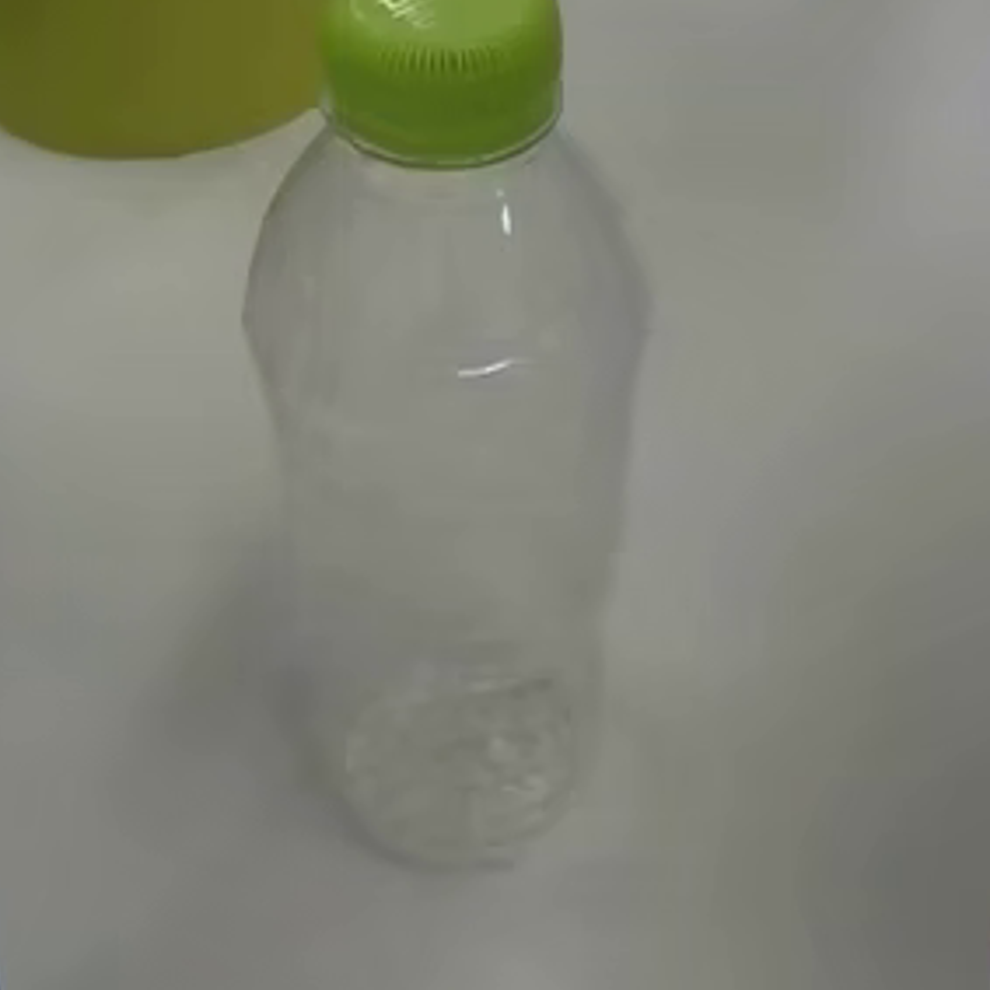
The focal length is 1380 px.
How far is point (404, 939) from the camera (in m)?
0.314
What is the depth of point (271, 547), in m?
0.380
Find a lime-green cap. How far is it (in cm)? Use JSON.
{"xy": [404, 50], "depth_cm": 16.8}
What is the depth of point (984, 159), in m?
0.484
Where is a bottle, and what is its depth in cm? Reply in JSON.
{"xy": [449, 337], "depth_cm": 19.2}
